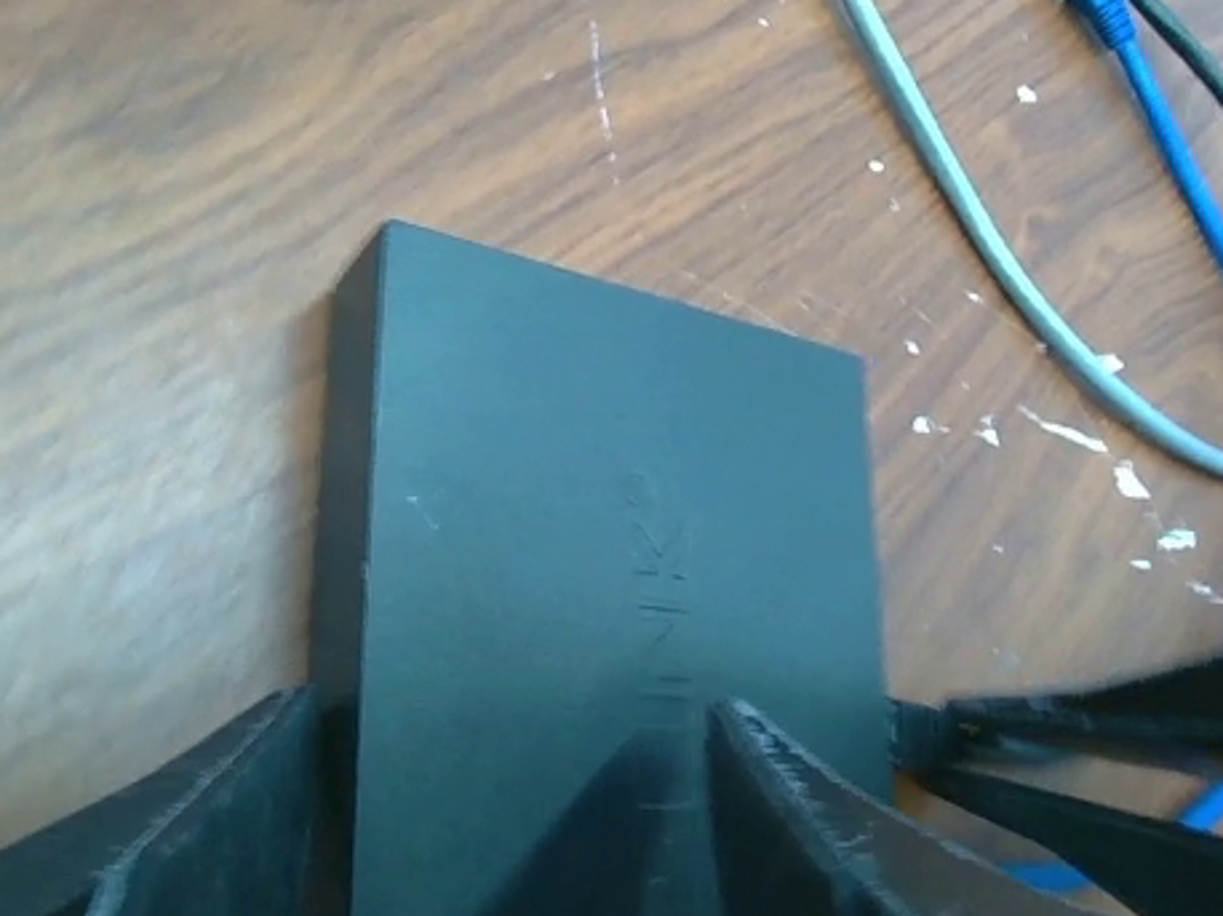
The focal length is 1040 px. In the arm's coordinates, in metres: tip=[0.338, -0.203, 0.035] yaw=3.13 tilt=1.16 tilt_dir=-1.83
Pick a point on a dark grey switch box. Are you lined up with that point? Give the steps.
Dark grey switch box: pixel (596, 511)
Spot straight below the gripper: (512, 719)
Offset right in the image ~ 0.013 m
Offset up in the image ~ 0.031 m
Image right, in the arm's axes = (cos(yaw), sin(yaw)) = (cos(3.13), sin(3.13)) = (-1.000, 0.012)
Image up, in the arm's axes = (-sin(yaw), cos(yaw)) = (-0.012, -1.000)
Move = offset right * image right + offset up * image up = 0.013 * (-1.000, 0.012) + 0.031 * (-0.012, -1.000) = (-0.013, -0.031) m
Goal = tip + move = (0.338, -0.203) + (-0.013, -0.031) = (0.325, -0.234) m
Length of the move = sqrt((-0.013)**2 + (-0.031)**2) = 0.034 m
Lined up (within 0.02 m)? 0.034 >= 0.02, so no
